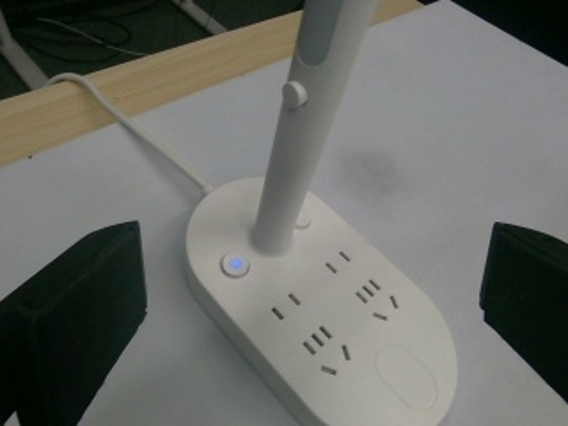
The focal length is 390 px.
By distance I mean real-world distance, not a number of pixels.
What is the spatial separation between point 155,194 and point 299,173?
0.462ft

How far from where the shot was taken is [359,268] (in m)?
0.23

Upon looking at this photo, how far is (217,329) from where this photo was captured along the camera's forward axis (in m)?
0.22

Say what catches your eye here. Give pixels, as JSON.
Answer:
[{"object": "cord", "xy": [134, 125]}]

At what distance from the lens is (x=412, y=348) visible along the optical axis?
0.21 metres

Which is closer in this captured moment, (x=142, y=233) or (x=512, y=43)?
(x=142, y=233)

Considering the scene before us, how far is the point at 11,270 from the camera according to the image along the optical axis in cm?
22.1

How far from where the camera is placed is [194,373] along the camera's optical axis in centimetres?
20.7

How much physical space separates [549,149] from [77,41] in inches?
70.07

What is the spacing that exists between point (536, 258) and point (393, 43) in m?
0.45

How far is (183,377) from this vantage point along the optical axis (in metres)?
0.20

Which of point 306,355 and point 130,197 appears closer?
point 306,355

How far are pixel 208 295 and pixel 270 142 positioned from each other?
0.16 metres

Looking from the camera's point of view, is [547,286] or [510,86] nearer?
[547,286]

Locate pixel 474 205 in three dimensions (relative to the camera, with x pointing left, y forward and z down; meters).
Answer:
(-0.161, 0.327, -0.007)

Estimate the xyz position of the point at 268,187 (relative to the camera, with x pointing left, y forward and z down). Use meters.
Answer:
(0.007, 0.185, -0.012)

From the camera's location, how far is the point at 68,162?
0.27m

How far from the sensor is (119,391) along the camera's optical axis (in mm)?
195
